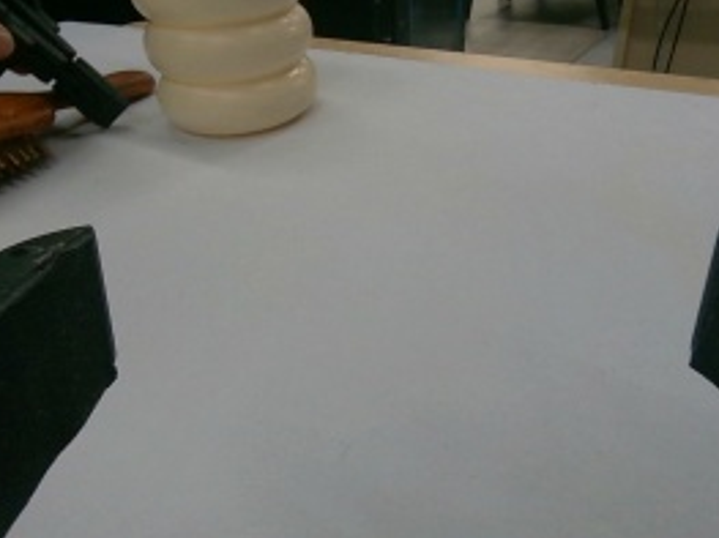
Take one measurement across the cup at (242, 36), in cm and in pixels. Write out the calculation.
True span: about 9.8 cm
Edges: (145, 45), (311, 30)
Span in pixels = sqrt((311 - 145)^2 + (45 - 30)^2) = 167 px
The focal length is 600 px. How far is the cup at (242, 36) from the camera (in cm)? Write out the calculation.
Depth = focal length * true span / span in pixels = 600 * 9.8 / 167 = 35.2 cm
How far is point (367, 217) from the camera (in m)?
0.275
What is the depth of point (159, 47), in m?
0.343
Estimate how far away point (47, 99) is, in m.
0.362
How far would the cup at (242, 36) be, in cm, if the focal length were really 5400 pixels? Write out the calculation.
Depth = focal length * true span / span in pixels = 5400 * 9.8 / 167 = 316.9 cm
